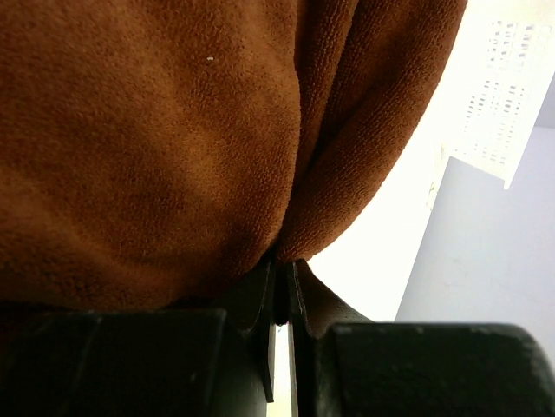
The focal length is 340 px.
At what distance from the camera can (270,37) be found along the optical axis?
109 mm

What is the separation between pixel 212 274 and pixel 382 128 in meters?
0.084

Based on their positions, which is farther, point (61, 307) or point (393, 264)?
point (393, 264)

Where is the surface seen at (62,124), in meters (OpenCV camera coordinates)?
(-0.048, -0.019, 0.073)

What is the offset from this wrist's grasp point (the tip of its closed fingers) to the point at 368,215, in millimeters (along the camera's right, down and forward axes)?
(71, -17, 135)

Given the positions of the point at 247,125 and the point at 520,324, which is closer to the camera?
the point at 247,125

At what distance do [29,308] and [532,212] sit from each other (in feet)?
2.503

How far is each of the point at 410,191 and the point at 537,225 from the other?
374mm

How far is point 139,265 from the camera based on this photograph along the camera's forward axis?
0.325 feet

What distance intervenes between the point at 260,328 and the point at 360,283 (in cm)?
26.2

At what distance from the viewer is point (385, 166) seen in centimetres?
13.4

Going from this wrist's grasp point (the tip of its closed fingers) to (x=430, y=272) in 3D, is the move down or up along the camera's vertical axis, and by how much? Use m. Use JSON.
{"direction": "down", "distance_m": 0.093}

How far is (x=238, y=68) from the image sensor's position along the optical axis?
103 mm

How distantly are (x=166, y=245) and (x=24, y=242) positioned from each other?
38 millimetres

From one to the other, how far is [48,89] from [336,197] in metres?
0.095

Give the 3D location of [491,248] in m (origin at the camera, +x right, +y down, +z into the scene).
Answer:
(0.385, 0.065, 0.629)

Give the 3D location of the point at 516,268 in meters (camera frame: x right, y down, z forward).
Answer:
(0.413, 0.096, 0.601)

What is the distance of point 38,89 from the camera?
67mm

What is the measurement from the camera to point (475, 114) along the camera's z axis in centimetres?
44.5

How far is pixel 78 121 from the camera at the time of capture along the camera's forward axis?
7.5 centimetres

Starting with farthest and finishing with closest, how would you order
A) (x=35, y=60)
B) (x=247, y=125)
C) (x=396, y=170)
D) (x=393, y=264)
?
(x=393, y=264), (x=396, y=170), (x=247, y=125), (x=35, y=60)

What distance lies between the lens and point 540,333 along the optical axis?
54.9 centimetres

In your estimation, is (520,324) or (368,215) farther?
(520,324)

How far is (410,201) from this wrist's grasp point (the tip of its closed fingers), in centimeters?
32.6

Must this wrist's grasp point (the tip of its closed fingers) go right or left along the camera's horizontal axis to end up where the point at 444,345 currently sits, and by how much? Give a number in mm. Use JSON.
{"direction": "right", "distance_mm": 17}

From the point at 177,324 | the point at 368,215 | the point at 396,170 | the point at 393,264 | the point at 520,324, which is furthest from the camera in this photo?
the point at 520,324

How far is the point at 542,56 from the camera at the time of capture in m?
0.325
